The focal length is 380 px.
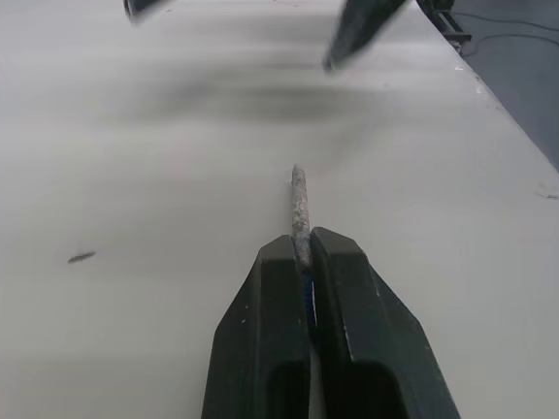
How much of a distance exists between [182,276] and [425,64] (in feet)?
0.632

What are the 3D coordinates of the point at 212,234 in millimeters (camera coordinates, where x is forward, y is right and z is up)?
(120, -21, -8)

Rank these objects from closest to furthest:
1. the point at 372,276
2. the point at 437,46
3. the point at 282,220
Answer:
the point at 372,276, the point at 282,220, the point at 437,46

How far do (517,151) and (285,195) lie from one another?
10.2 cm

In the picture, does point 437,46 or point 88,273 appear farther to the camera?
point 437,46

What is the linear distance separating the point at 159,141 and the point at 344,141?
0.256 ft

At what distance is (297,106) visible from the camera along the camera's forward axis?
184 mm

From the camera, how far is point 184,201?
5.19 inches

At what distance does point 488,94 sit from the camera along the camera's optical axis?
197mm

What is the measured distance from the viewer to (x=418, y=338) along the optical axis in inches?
2.56

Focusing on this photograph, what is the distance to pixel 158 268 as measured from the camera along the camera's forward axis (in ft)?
0.362

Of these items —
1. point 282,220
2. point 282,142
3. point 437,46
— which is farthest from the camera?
point 437,46

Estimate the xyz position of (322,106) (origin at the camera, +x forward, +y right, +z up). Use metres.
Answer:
(0.184, 0.020, 0.050)

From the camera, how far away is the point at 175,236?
0.120 m

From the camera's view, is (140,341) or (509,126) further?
(509,126)

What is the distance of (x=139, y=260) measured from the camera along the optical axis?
0.112 m

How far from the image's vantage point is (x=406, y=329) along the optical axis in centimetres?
6.6

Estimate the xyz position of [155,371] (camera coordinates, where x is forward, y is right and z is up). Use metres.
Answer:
(0.088, -0.029, -0.038)

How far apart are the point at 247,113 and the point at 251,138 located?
21 millimetres

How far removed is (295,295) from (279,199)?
2.61 inches

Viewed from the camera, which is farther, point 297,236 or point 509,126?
point 509,126

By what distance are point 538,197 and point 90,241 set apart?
15.4 centimetres

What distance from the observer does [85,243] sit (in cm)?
11.8
